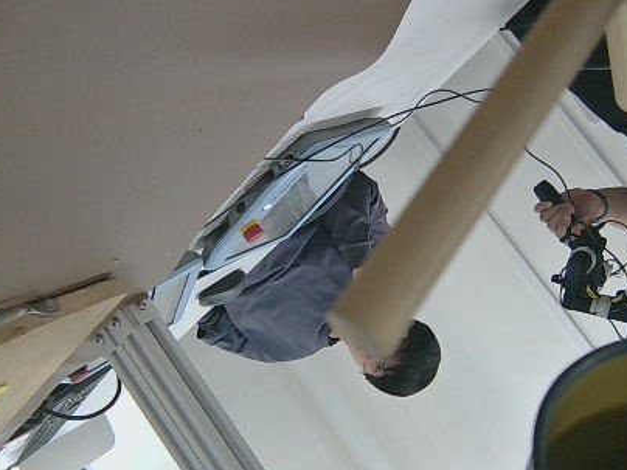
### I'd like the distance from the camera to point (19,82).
Estimated at 27.2 cm.

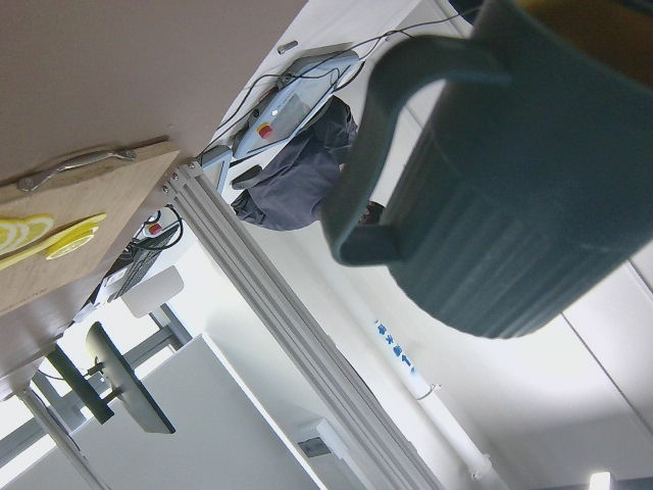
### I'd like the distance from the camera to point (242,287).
Estimated at 63.8 cm.

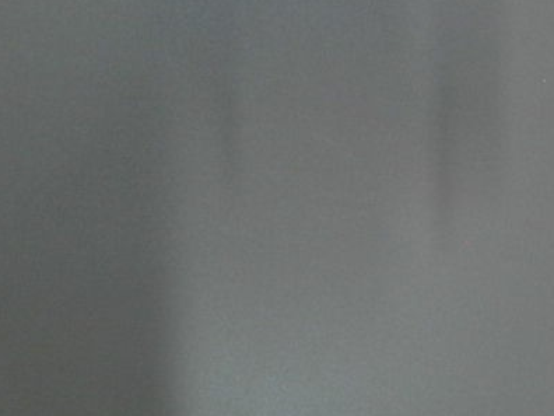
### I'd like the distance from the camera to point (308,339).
Estimated at 30.8 cm.

